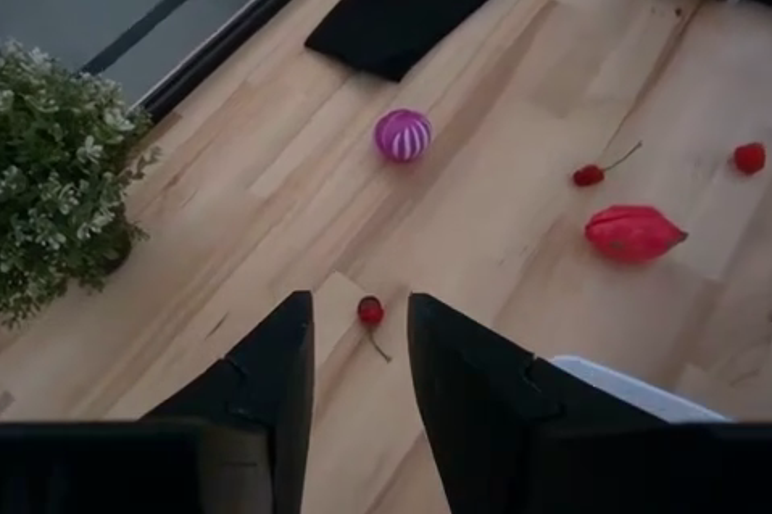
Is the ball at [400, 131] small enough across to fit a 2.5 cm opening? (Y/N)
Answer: N
